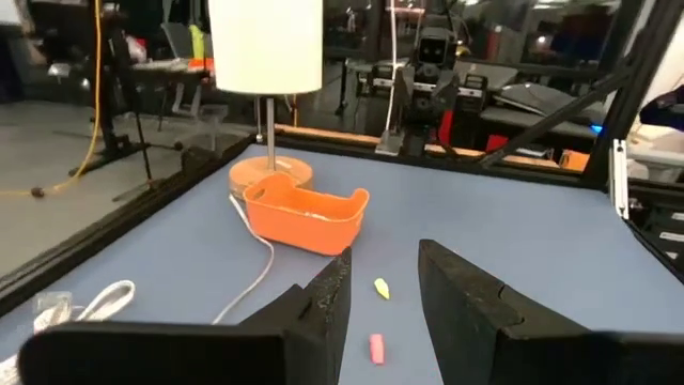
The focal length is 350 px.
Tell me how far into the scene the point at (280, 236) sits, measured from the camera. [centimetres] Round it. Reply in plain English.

The distance from the camera to the point at (280, 236) is 44 centimetres.

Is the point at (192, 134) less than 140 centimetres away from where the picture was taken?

No.

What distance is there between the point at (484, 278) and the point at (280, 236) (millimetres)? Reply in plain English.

Measured point to point, the point at (484, 278) and the point at (280, 236) are 386 millimetres apart.

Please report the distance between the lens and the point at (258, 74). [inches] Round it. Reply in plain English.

In this image, the depth of the point at (258, 74) is roughly 18 inches.

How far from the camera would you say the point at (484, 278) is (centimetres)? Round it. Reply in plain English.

The range from the camera to the point at (484, 278) is 8 centimetres.

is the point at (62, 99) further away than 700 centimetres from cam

No.

